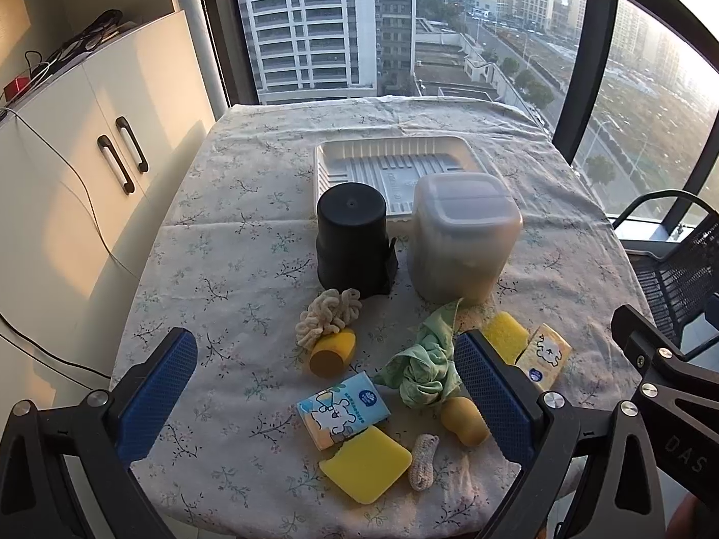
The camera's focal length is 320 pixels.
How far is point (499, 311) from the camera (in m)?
0.335
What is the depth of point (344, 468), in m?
0.223
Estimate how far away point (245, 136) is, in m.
0.626
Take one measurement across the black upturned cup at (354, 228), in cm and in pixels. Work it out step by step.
Actual size ≈ 12.0 cm
Edges: (352, 182), (358, 291)
Size in pixels = √((358 − 352)² + (291 − 182)²) = 109 px
